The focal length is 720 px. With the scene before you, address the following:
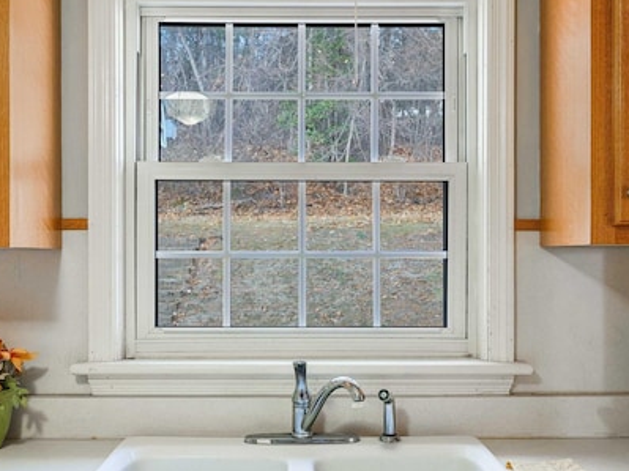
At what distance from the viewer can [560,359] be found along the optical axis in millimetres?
1843

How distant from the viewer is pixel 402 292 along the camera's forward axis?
1971 millimetres

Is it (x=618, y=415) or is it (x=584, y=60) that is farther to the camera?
(x=618, y=415)

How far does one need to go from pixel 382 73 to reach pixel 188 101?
1.75 feet

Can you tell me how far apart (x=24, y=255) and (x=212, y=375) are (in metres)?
0.56

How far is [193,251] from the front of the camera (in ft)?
6.44

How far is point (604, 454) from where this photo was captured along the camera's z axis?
5.51 feet

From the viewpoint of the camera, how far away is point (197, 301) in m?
1.96

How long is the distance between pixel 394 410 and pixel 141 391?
63cm

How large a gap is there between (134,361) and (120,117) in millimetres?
623

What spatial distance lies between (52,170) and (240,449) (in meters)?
0.81

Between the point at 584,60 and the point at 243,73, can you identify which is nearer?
the point at 584,60

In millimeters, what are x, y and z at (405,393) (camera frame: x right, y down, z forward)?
(230, 397, 1813)

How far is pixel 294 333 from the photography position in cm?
193

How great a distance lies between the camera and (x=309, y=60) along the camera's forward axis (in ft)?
6.48

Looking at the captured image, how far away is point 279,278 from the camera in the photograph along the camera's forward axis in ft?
6.46

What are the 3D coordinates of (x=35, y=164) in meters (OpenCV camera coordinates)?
(-0.64, -0.16, 1.64)

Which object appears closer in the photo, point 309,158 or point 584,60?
point 584,60

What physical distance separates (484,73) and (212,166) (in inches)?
29.3

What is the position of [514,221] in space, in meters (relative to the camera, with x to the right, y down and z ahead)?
(0.51, -0.04, 1.83)

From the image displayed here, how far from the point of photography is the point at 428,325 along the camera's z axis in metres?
1.97
